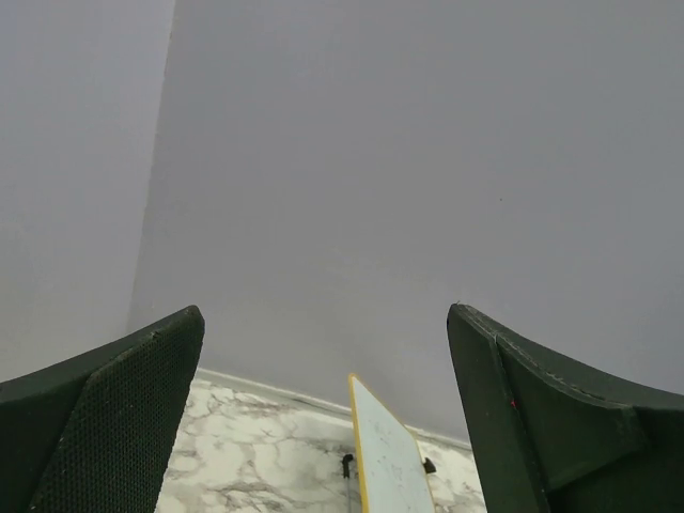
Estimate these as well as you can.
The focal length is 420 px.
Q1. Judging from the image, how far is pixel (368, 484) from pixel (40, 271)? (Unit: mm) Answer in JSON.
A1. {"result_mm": 464}

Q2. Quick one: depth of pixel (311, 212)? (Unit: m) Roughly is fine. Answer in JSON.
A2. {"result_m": 0.71}

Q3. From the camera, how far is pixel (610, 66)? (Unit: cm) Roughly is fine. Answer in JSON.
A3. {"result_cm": 62}

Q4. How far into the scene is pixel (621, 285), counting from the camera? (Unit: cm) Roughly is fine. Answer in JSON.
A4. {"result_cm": 75}

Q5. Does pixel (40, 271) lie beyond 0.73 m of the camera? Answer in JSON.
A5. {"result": false}

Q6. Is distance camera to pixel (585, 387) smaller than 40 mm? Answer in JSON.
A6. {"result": false}

